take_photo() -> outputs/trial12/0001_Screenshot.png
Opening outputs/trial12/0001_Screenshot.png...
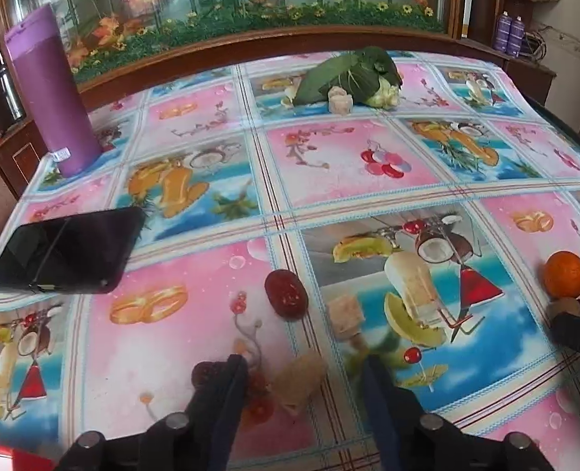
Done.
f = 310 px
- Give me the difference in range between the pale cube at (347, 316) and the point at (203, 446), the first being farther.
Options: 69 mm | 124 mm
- 69 mm
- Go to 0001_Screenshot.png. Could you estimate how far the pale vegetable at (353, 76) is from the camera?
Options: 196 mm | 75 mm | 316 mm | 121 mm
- 316 mm
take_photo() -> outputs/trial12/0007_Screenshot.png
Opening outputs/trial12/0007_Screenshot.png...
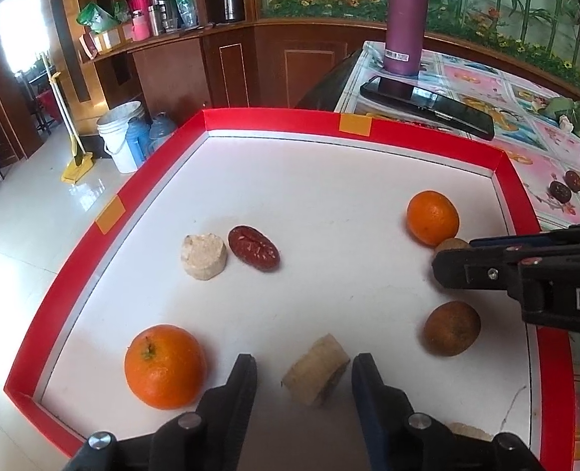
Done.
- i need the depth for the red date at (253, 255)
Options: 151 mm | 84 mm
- 151 mm
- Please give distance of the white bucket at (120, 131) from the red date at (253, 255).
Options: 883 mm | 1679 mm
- 1679 mm
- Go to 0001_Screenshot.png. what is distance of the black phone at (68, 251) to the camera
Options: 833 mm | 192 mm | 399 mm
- 192 mm
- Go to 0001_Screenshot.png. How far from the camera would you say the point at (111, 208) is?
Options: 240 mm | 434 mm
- 240 mm
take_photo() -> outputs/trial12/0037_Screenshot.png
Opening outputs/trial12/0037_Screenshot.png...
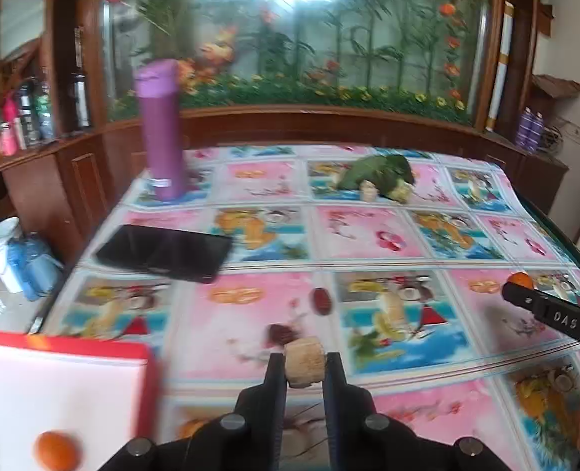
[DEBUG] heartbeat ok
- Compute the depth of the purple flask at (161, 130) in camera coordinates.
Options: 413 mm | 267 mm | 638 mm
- 413 mm
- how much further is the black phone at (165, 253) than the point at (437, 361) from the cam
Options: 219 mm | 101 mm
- 101 mm
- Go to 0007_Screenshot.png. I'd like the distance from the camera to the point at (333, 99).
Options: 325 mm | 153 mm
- 325 mm
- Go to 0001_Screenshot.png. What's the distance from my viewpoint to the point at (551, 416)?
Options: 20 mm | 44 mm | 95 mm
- 95 mm
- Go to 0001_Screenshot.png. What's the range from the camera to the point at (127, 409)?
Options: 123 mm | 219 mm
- 123 mm
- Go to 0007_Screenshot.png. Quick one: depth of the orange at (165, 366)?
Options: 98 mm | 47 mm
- 98 mm
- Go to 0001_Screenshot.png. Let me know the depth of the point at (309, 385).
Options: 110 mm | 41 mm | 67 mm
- 110 mm
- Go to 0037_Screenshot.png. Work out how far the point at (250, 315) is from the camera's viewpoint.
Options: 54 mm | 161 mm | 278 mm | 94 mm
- 278 mm
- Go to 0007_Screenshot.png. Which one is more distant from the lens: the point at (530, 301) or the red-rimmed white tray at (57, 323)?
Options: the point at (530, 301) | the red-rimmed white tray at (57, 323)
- the red-rimmed white tray at (57, 323)
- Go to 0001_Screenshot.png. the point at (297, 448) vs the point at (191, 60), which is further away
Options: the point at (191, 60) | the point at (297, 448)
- the point at (191, 60)
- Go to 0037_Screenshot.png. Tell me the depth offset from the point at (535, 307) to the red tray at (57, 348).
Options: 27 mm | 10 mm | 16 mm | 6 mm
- 27 mm
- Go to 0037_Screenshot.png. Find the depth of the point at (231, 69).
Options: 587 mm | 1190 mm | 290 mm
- 1190 mm
